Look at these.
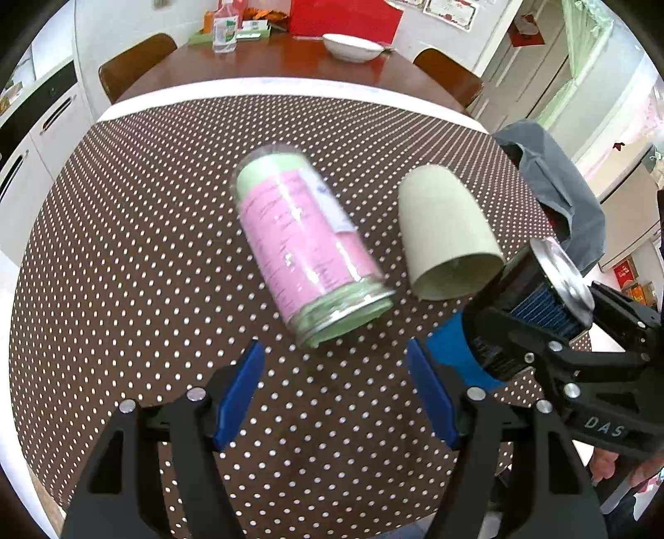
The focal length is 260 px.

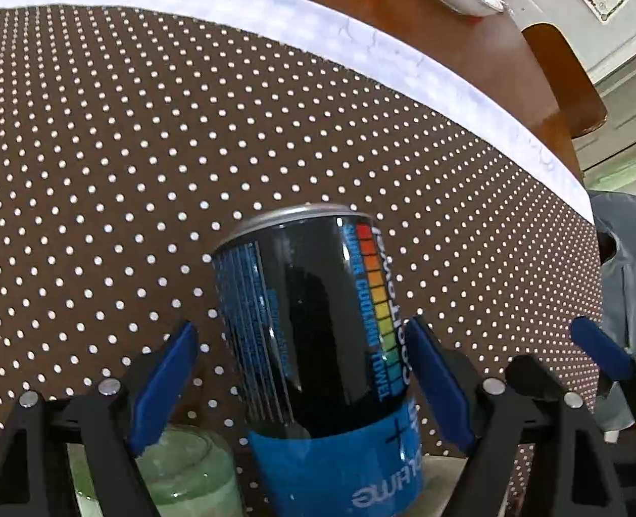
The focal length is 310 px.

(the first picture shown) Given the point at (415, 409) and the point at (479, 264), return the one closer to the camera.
point at (415, 409)
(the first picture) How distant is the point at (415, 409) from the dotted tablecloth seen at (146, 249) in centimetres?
25.5
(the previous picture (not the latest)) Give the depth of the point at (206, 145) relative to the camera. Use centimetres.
23.9
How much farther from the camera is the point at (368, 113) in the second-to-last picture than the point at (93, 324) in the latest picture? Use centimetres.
22.5
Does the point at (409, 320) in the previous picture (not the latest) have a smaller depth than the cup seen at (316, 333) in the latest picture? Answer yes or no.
no
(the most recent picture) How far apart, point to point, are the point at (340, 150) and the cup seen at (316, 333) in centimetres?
12.2
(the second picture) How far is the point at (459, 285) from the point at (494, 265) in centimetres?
4.4
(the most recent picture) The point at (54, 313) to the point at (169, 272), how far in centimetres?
6.3
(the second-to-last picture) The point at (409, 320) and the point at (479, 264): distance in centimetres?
7.9
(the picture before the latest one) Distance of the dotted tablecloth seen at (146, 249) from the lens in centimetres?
17.5
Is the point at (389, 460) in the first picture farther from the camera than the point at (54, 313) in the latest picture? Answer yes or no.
yes
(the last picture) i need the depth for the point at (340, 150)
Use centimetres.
17.4
